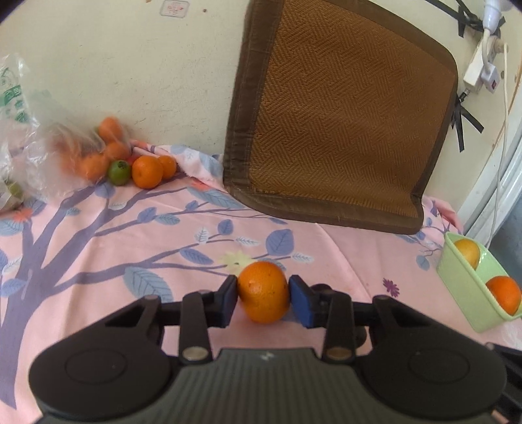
Which is farther out, the brown woven cushion at 343,111 or the green fruit at 119,173?

brown woven cushion

Tell me which of the light green bin at 470,295 and the orange at 263,296 sits nearer to the lens.

orange

Tell me if the orange at 263,296 would slide into a 12 mm opening without touching the sides. (yes/no)

No

